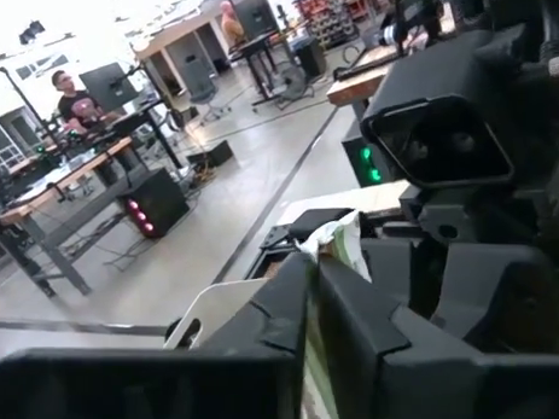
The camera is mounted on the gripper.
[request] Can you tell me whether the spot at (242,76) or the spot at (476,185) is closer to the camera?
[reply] the spot at (476,185)
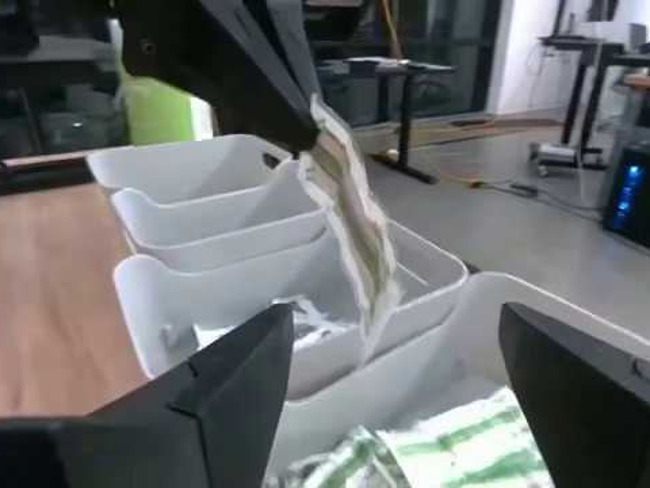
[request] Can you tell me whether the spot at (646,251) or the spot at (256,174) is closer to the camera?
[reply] the spot at (256,174)
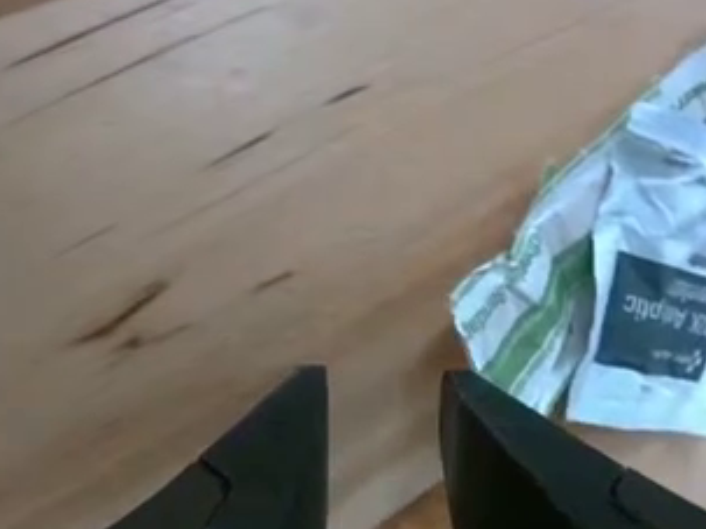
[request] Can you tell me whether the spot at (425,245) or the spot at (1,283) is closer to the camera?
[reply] the spot at (1,283)
